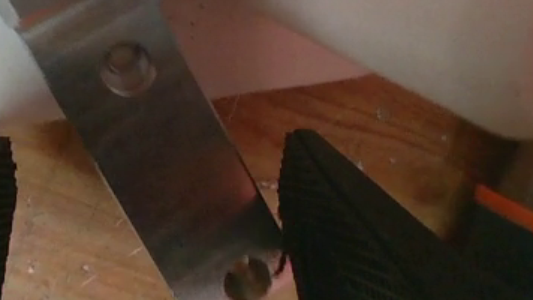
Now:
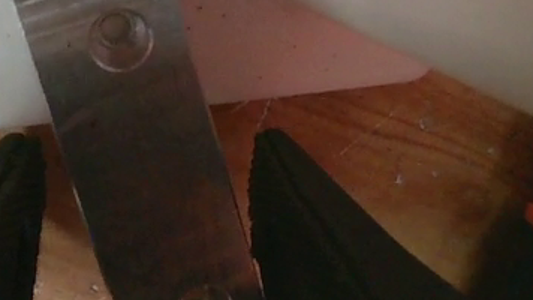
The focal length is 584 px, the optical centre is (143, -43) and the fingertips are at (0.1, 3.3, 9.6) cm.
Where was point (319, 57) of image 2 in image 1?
[281, 58]
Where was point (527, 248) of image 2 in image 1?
[476, 224]
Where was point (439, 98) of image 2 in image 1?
[390, 92]
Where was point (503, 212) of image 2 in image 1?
[457, 193]
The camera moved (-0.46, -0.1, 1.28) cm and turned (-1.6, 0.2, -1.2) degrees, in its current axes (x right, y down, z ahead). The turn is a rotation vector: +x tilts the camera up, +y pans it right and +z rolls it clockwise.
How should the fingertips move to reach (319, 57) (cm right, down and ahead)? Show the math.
Same point in image 1: (281, 58)
Lens distortion: small
Corrected for the turn = (281, 58) rotated by (1.6, -0.2, 1.2) degrees = (276, 44)
Disparity in x = 276 - 319 = -43 px
Pixels from centre = 276 - 143 = 133 px
Depth = (focal length * move right - pixels from centre * move ahead) / disparity = (584 * (-0.46) - 133 * 1.28) / (-43) = (-268.64 - 170.24) / (-43) = -438.88 / (-43) = 10.2 cm
Right of the camera = (x - centre x) * depth / focal length = (319 - 143) * 10.2 / 584 = 3.1 cm
Down from the camera = (y - centre y) * depth / focal length = (57 - (-43)) * 10.2 / 584 = 1.7 cm
From the fingertips = (right, down, depth) - fingertips = (3.1, 1.7, 10.2) - (0.1, 3.3, 9.6) = (3.0, -1.6, 0.6) cm
If I closed now, would that point be between the fingertips? maybe
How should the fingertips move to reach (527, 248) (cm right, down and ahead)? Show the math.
Same point in image 1: (476, 224)
Lens distortion: small
Corrected for the turn = (476, 224) rotated by (1.6, -0.2, 1.2) degrees = (464, 211)
Disparity in x = 464 - 527 = -63 px
Pixels from centre = 464 - 143 = 321 px
Depth = (focal length * move right - pixels from centre * move ahead) / disparity = (584 * (-0.46) - 321 * 1.28) / (-63) = (-268.64 - 410.88) / (-63) = -679.52 / (-63) = 10.8 cm
Right of the camera = (x - centre x) * depth / focal length = (527 - 143) * 10.8 / 584 = 7.1 cm
Down from the camera = (y - centre y) * depth / focal length = (248 - (-43)) * 10.8 / 584 = 5.4 cm
From the fingertips = (right, down, depth) - fingertips = (7.1, 5.4, 10.8) - (0.1, 3.3, 9.6) = (7.0, 2.1, 1.2) cm
If I closed now, would that point be between the fingertips? no
